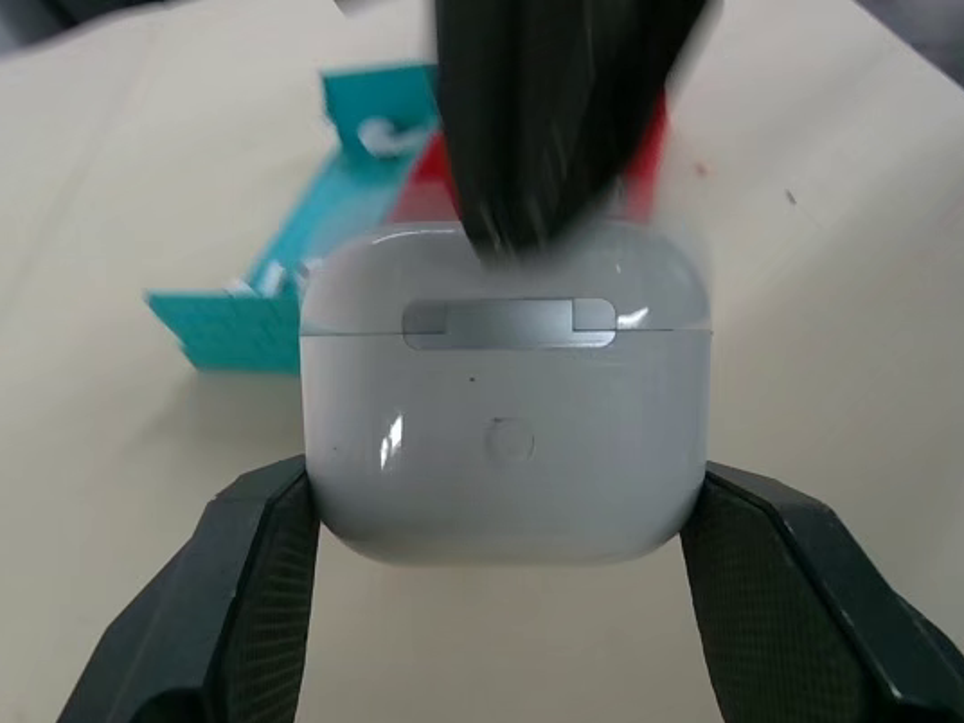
Width of the white case please. Use centimetres. No need to be exact.
=> 4 centimeters
What's the camera depth reading for the white case, in centimetres? No need to be exact.
=> 9 centimeters
What length does the white case have, in centimetres? No need to be exact.
=> 5 centimeters
